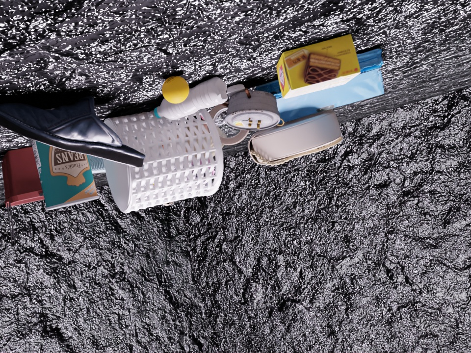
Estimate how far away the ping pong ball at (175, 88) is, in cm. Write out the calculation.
Endpoints: (161, 89), (189, 89)
Real span ≈ 4.2 cm
Span in the image = 189 - 161 = 28 px
Focal length ≈ 450 px
Distance = focal length * real span / span in the image = 450 * 4.2 / 28 = 67.5 cm
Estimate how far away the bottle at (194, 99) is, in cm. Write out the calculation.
Endpoints: (156, 116), (226, 85)
Real span ≈ 13.0 cm
Span in the image = sqrt((226 - 156)^2 + (116 - 85)^2) = 77 px
Distance = focal length * real span / span in the image = 450 * 13.0 / 77 = 76.0 cm
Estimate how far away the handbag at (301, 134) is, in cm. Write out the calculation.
Endpoints: (250, 155), (339, 124)
Real span ≈ 22.5 cm
Span in the image = sqrt((339 - 250)^2 + (155 - 124)^2) = 94 px
Distance = focal length * real span / span in the image = 450 * 22.5 / 94 = 107.7 cm
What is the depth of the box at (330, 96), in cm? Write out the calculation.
Endpoints: (255, 88), (381, 49)
Real span ≈ 26.5 cm
Span in the image = sqrt((381 - 255)^2 + (88 - 49)^2) = 132 px
Distance = focal length * real span / span in the image = 450 * 26.5 / 132 = 90.3 cm
